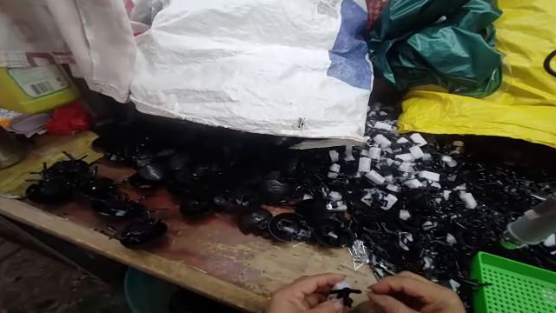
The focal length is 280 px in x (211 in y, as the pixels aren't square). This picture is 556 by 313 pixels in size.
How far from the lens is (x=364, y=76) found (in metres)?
0.45

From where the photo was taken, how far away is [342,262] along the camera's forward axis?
1.229 feet

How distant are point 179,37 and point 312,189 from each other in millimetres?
374

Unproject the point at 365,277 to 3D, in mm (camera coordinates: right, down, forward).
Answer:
(112, 198, 357)

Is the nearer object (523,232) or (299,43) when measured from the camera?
(523,232)

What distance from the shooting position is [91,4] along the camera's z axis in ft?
1.12

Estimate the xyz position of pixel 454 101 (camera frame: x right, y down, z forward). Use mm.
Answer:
(318, -132, 451)

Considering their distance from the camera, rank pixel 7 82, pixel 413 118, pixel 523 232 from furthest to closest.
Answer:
pixel 413 118
pixel 7 82
pixel 523 232

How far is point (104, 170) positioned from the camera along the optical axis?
481mm

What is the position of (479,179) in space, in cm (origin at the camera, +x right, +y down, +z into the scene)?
(33.0, 5.0, 41.9)

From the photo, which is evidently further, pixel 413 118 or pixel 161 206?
pixel 413 118

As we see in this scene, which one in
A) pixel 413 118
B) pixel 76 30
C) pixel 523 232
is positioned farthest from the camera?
pixel 413 118

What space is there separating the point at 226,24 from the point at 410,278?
19.66 inches

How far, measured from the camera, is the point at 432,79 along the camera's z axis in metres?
0.48

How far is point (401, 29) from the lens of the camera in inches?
17.57

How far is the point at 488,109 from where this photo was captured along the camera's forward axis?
1.321 ft

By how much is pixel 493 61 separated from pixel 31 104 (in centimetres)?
70.2

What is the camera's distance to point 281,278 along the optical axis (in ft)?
1.19

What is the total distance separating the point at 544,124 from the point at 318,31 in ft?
1.32

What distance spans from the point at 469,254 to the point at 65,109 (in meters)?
0.72

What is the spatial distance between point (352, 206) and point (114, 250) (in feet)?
1.07

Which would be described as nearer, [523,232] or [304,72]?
[523,232]

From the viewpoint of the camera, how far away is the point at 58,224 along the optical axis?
0.43 meters
